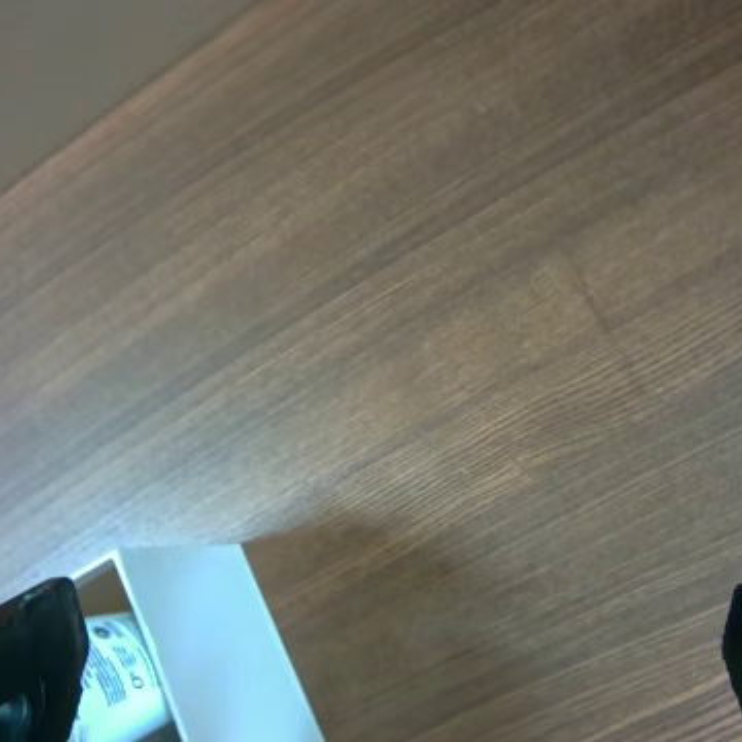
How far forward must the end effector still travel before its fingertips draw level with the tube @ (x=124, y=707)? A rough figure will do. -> That'd be 0.11 m.
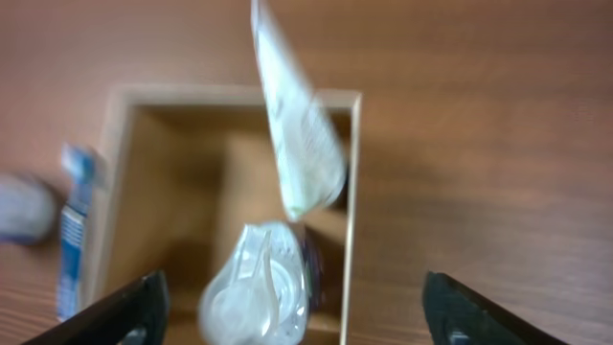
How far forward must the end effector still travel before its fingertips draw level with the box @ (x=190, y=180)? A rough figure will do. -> That'd be 0.21 m.
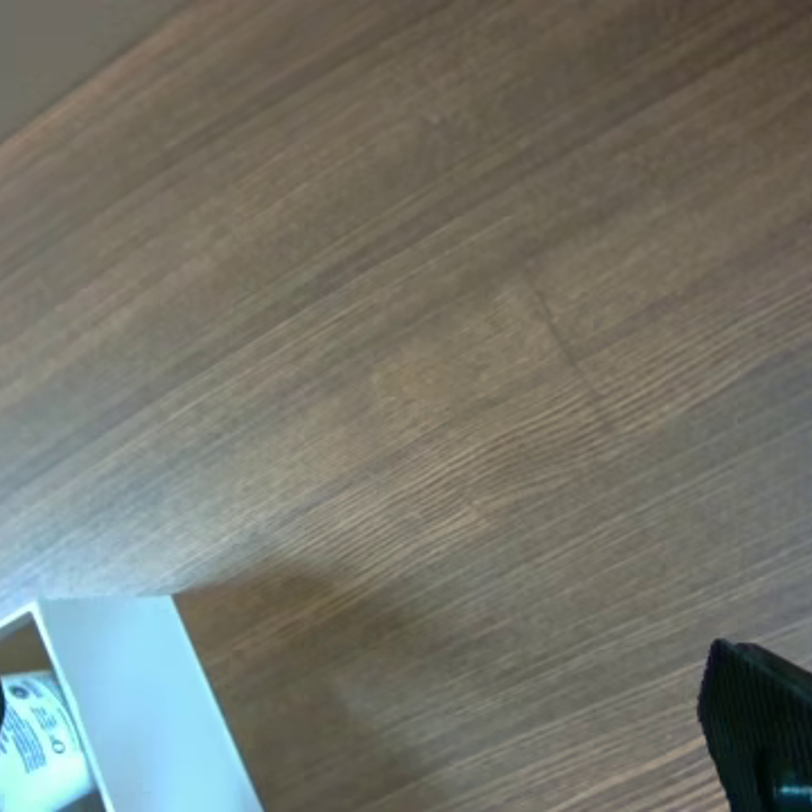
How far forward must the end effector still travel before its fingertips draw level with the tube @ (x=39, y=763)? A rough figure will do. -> That'd be 0.11 m.
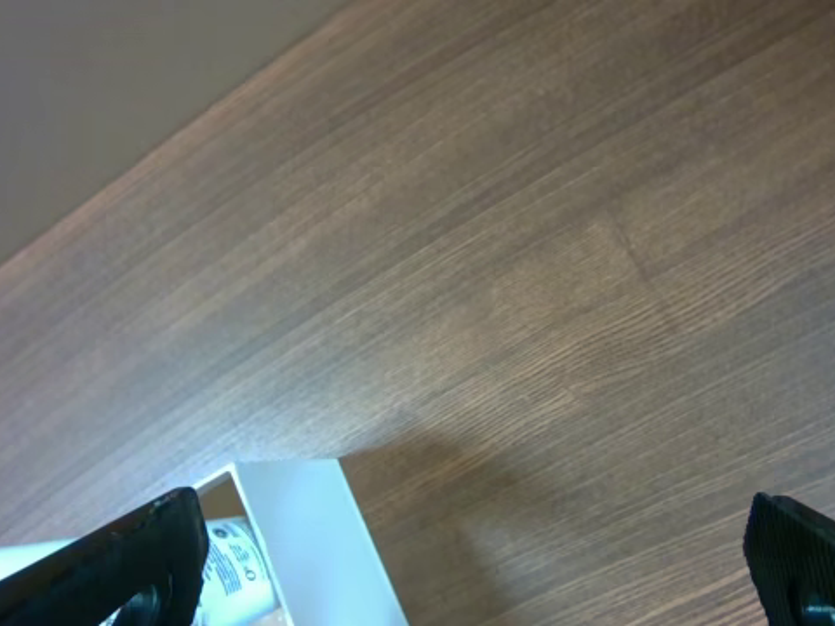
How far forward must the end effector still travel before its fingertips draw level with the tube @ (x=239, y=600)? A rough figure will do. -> That'd be 0.11 m.
